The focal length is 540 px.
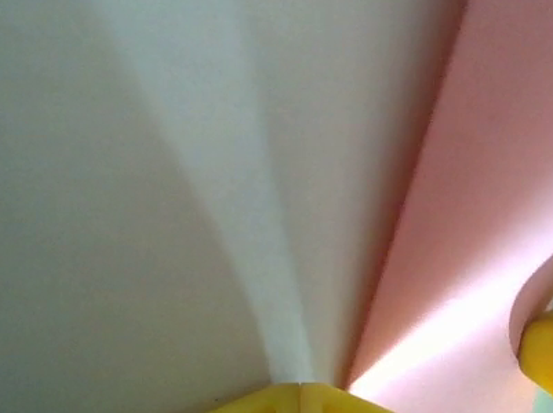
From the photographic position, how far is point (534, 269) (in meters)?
0.148

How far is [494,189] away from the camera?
0.122 m

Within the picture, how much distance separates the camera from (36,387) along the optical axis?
0.212 ft

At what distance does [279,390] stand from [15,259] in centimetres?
4.6

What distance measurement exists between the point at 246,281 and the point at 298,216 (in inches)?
0.52

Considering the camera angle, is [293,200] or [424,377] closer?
[293,200]

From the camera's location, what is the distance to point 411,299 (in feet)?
0.366

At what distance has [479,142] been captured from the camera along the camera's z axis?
11.3 centimetres

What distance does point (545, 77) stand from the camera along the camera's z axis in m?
0.126

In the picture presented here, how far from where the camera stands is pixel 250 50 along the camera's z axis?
2.87 inches

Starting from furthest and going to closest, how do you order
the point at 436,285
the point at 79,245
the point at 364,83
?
1. the point at 436,285
2. the point at 364,83
3. the point at 79,245

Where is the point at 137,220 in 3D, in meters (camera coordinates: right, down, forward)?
(-0.017, 0.002, 0.068)

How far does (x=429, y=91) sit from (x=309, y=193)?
33 mm

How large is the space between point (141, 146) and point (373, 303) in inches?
2.25

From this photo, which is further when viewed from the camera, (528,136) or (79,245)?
(528,136)

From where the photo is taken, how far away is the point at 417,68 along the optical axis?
9.6 centimetres

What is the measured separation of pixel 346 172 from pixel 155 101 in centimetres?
3.6

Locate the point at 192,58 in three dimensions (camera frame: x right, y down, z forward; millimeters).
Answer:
(-10, -18, 68)

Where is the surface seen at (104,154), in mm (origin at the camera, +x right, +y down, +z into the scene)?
(-20, -6, 63)

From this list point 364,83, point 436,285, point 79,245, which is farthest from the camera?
point 436,285

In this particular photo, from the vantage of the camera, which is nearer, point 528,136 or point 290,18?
point 290,18

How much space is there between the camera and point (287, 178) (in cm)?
8.2

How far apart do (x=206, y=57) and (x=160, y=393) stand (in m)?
0.046
